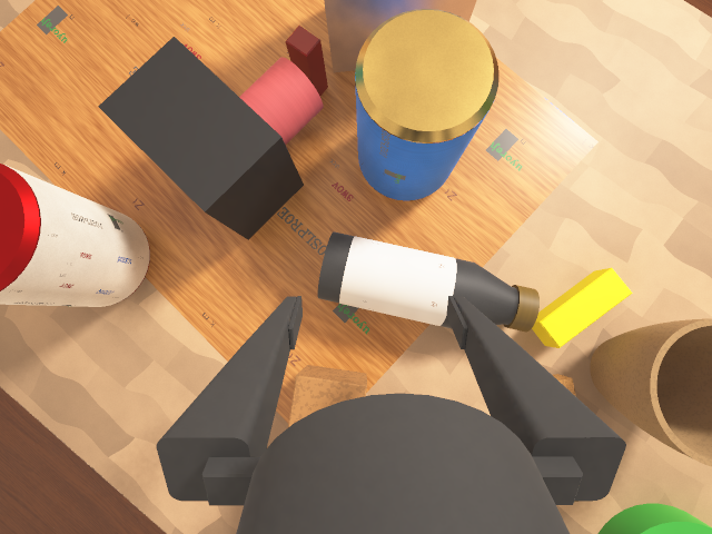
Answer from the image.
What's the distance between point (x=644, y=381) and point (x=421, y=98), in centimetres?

19.1 cm.

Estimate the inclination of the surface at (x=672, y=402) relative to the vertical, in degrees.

14 degrees.

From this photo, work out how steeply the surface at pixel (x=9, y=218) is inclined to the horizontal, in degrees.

0 degrees.

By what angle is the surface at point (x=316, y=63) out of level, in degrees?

90 degrees.

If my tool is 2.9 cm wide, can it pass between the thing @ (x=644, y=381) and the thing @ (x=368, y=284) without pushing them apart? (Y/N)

Y.

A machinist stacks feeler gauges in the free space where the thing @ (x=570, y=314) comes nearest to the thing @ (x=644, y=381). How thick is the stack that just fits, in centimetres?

1.6 cm.

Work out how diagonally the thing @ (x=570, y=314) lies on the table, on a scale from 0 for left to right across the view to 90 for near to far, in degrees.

36 degrees.

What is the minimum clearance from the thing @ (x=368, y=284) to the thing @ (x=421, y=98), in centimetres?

3.8 cm.

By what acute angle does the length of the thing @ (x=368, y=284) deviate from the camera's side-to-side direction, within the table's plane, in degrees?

13 degrees.

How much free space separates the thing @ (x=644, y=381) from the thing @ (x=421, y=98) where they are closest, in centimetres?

15.0 cm.

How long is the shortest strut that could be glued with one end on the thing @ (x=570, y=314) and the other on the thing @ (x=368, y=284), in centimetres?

0.9 cm.

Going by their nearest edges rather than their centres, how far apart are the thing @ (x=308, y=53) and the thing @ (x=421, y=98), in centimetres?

4.7 cm.

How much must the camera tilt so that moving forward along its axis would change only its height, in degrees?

7 degrees.

